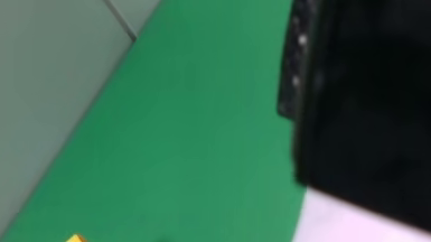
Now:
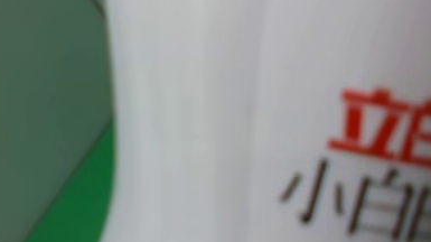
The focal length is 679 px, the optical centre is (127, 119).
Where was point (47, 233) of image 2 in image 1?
[45, 196]
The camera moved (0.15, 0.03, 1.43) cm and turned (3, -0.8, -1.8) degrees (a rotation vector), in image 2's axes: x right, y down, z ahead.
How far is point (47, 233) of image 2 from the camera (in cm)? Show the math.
Match in image 1: (45, 196)
Lens distortion: small
With the camera's turn undone = (45, 196) rotated by (-3, 0.8, 1.8) degrees = (51, 230)
Shift in x = 51 - 47 = 4 px, too small to triangulate
Depth ≈ 44.5 cm
